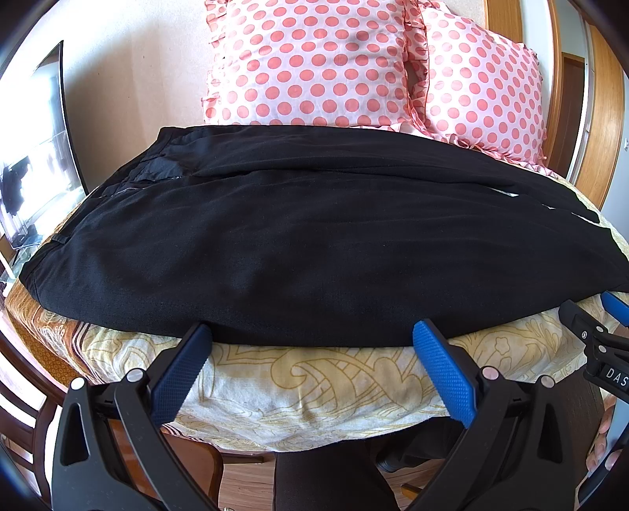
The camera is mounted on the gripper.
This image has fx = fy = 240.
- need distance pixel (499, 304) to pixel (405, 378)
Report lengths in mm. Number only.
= 78
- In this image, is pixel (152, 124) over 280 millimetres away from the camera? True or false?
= True.
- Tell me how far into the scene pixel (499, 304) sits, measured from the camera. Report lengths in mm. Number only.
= 113
